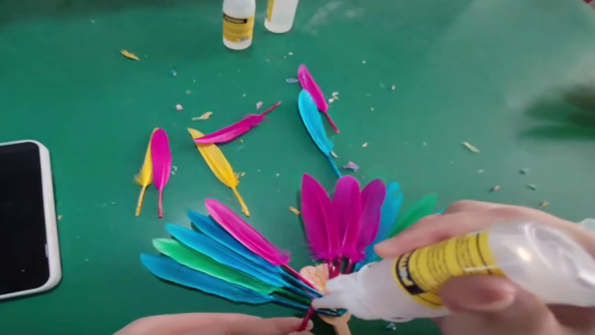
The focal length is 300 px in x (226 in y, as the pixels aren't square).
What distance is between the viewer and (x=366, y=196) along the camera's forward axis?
22.9 centimetres

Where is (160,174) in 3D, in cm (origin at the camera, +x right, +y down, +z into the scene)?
(-10.7, 0.6, 22.4)

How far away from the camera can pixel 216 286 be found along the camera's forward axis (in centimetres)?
17.1

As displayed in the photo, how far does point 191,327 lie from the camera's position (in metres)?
0.108

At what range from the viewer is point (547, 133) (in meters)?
0.343

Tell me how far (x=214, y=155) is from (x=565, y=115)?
0.339 metres

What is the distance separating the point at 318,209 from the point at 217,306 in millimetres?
114

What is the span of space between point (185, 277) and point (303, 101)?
0.739 ft

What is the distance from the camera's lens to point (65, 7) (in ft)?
1.083

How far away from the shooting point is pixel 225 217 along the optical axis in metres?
0.198

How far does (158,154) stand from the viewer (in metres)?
0.234

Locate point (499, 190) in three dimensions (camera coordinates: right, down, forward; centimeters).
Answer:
(16.1, 2.9, 28.7)

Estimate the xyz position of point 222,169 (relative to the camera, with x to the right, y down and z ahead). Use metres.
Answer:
(-0.061, 0.002, 0.240)

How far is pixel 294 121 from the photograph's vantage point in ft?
0.942

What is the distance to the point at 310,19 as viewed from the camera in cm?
38.6
